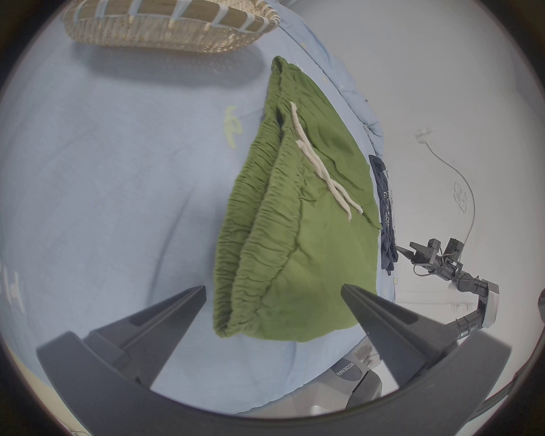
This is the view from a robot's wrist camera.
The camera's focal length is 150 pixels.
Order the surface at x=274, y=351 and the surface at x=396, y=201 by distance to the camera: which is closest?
surface at x=274, y=351
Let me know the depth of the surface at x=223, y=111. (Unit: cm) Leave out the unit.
12
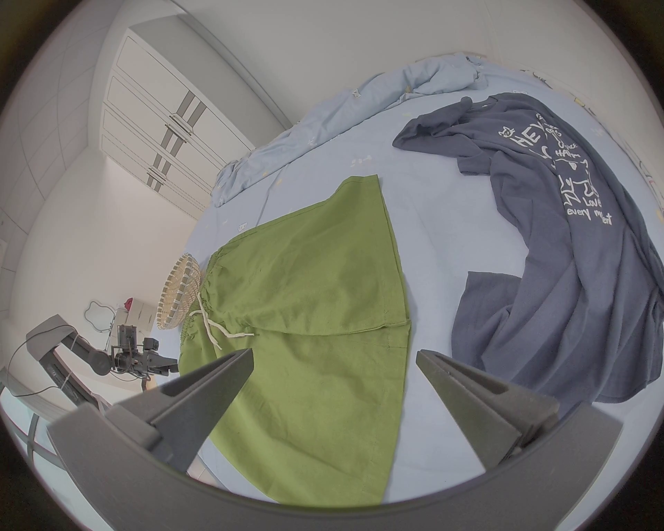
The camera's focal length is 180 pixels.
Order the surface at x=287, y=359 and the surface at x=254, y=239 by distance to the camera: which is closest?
surface at x=287, y=359
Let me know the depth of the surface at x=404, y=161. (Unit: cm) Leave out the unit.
29
